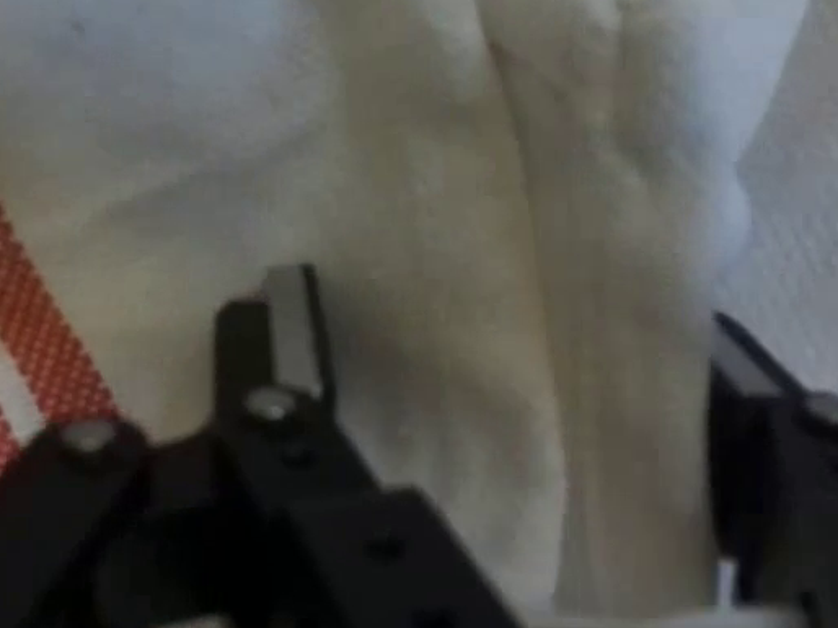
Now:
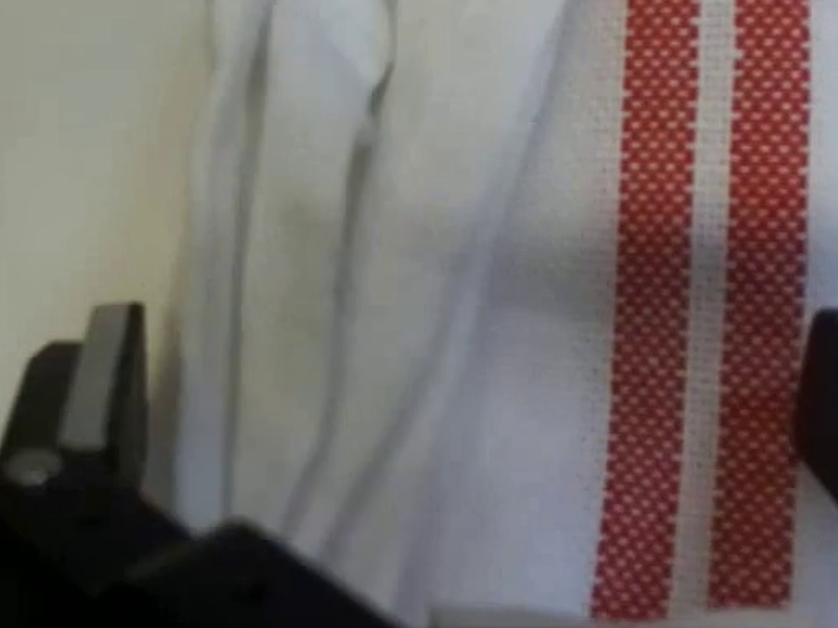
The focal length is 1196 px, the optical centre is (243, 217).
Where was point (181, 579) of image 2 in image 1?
on the gripper
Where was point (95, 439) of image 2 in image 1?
on the gripper
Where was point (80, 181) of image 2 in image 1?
out of view
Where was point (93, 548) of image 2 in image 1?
on the gripper
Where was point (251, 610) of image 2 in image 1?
on the gripper
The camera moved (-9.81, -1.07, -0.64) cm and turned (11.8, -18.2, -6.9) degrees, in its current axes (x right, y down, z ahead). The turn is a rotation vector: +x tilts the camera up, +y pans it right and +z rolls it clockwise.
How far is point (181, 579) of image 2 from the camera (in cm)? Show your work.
In image 1: it moves with the camera, so can't triangulate
Depth by eye: about 9.3 cm
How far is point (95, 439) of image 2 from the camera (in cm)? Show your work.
In image 1: it moves with the camera, so can't triangulate
Depth by eye: about 12.3 cm
